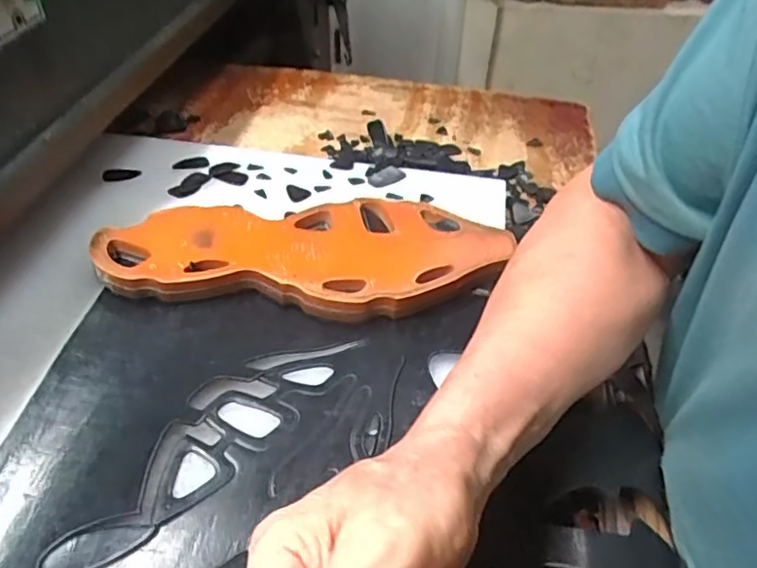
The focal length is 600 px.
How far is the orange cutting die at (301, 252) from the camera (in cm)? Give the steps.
Edges: (88, 252), (514, 252)
Real size ≈ 34.1 cm
Size in the image = 514 - 88 = 426 px
Distance = focal length × real size / size in the image = 600 × 34.1 / 426 = 48.0 cm
